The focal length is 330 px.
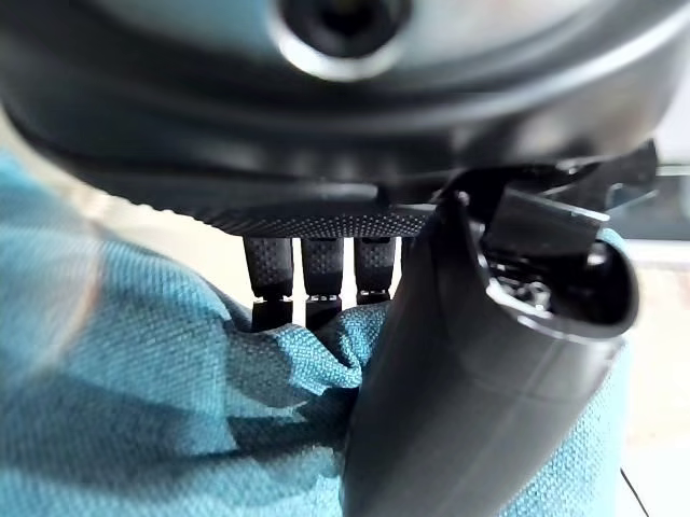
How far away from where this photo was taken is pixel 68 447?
84 mm

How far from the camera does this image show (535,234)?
2.56 inches

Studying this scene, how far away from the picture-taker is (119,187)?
64 millimetres

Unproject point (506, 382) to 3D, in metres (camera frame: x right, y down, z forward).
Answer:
(0.026, 0.020, 0.059)

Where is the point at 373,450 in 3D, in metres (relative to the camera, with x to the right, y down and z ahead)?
(0.003, 0.048, 0.087)

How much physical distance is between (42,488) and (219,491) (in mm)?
42

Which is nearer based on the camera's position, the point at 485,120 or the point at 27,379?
the point at 485,120

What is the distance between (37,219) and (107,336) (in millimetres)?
53

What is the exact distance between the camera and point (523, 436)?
6.5 cm

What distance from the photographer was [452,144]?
5.7cm

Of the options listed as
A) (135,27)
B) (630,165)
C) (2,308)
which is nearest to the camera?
(135,27)

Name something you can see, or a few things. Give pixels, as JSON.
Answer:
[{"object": "teal cloth", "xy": [128, 409]}]

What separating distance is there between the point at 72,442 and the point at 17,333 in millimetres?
34

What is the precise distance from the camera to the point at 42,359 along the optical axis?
0.088 meters

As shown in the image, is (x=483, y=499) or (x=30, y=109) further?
(x=483, y=499)

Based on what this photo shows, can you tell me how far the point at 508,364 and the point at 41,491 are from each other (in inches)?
4.42

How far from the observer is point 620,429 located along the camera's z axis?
0.394ft

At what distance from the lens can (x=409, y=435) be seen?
76 millimetres
